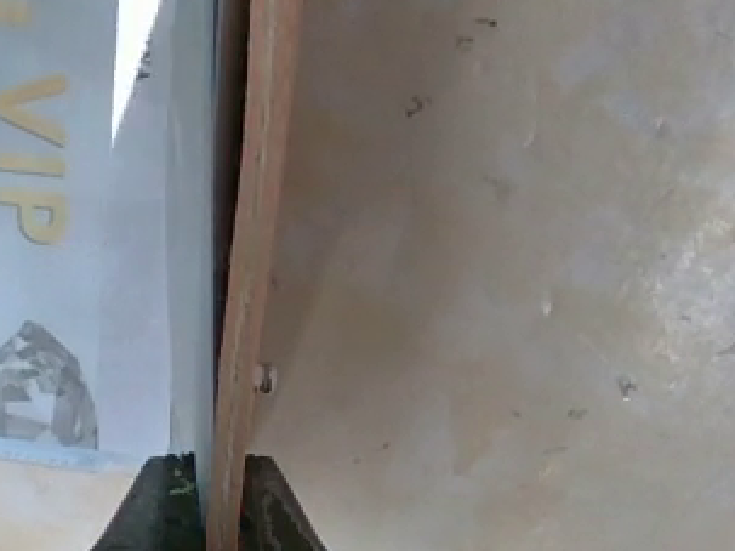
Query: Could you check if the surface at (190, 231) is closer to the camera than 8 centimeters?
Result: no
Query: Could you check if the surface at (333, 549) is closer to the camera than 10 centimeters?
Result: no
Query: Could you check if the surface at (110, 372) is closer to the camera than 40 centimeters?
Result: yes
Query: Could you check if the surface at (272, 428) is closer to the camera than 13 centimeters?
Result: no
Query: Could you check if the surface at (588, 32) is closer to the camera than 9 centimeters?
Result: no
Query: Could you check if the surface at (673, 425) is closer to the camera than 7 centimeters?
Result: no
